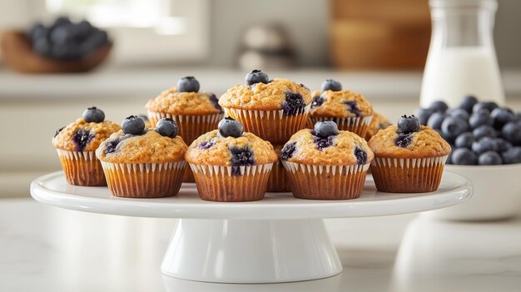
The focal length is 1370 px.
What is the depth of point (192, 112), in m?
1.068
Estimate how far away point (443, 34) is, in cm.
141.7
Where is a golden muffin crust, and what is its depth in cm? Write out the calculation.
Position in the image: (263, 95)
Endpoints: (219, 100), (309, 90)
Size in pixels = sqrt((309 - 219)^2 + (100 - 90)^2) = 91 px
True size ≈ 6.9 cm
Depth = focal length * true size / size in pixels = 1370 * 6.9 / 91 = 103.9 cm
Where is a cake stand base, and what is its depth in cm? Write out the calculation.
Position in the image: (250, 250)
Endpoints: (166, 250), (336, 254)
Size in pixels = sqrt((336 - 166)^2 + (254 - 250)^2) = 170 px
True size ≈ 12.2 cm
Depth = focal length * true size / size in pixels = 1370 * 12.2 / 170 = 98.3 cm
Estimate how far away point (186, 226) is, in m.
0.998
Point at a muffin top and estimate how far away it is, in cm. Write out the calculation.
Position in the image: (326, 146)
Endpoints: (284, 146), (372, 151)
Size in pixels = sqrt((372 - 284)^2 + (151 - 146)^2) = 88 px
True size ≈ 6.4 cm
Depth = focal length * true size / size in pixels = 1370 * 6.4 / 88 = 99.6 cm
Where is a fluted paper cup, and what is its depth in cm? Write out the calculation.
Position in the image: (326, 180)
Endpoints: (289, 178), (364, 181)
Size in pixels = sqrt((364 - 289)^2 + (181 - 178)^2) = 75 px
True size ≈ 5.5 cm
Depth = focal length * true size / size in pixels = 1370 * 5.5 / 75 = 100.5 cm
